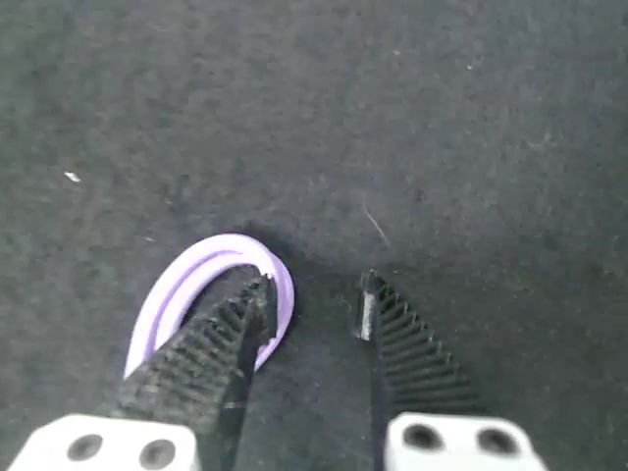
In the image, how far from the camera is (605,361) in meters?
0.132

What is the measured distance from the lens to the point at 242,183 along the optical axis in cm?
13.5

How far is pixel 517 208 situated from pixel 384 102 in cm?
5.0

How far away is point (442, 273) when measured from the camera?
13.3 cm

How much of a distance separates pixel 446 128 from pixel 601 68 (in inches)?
1.78

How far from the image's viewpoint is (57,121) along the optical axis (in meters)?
0.137

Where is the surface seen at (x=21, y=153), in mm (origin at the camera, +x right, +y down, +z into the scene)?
(-89, -24, 139)

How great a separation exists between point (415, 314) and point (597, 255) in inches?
2.40

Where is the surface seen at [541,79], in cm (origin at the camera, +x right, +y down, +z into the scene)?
(6.6, -4.2, 12.6)

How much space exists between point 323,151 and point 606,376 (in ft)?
0.353

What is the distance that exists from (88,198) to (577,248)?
0.147 metres

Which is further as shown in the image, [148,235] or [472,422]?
[148,235]

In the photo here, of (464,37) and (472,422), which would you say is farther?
(464,37)

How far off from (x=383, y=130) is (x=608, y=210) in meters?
0.069

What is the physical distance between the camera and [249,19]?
130 millimetres

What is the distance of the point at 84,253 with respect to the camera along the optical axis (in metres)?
0.140

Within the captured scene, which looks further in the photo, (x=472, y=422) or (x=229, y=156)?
(x=229, y=156)

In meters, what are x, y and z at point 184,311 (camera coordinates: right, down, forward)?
(-0.038, 0.025, 0.137)

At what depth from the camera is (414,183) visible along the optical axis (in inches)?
5.17

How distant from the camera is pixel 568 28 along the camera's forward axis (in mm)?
125

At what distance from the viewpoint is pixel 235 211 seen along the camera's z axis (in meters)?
0.136
